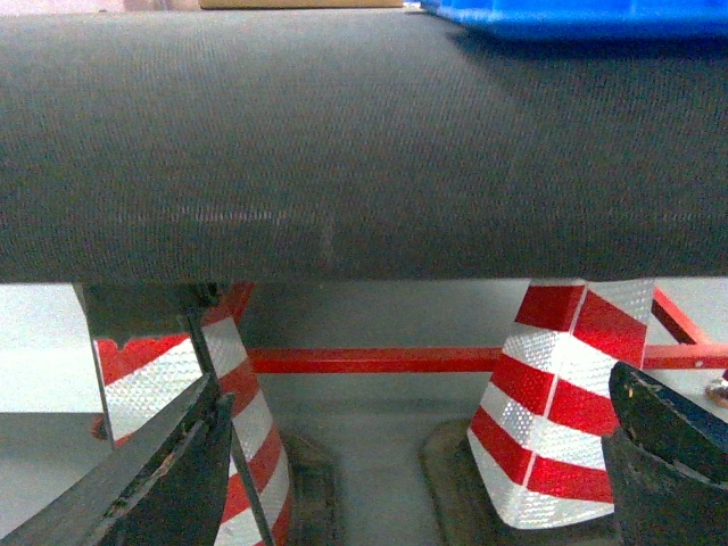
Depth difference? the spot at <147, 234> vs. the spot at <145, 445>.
~6.5 centimeters
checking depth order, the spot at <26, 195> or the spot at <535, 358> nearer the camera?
the spot at <26, 195>
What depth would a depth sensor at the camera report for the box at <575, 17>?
~12.5 centimeters
